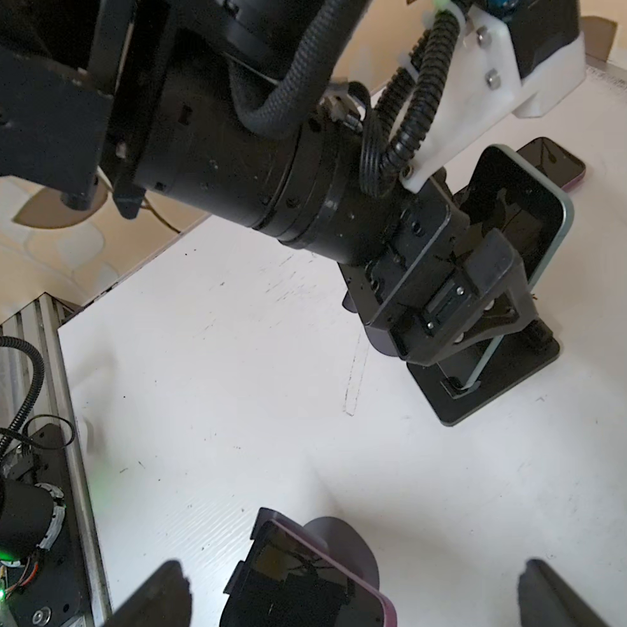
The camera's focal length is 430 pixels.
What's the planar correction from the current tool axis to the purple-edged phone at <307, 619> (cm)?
Move 2.2 centimetres left and 13.0 centimetres down.
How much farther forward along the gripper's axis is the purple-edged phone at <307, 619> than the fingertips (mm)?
75 millimetres from the fingertips.
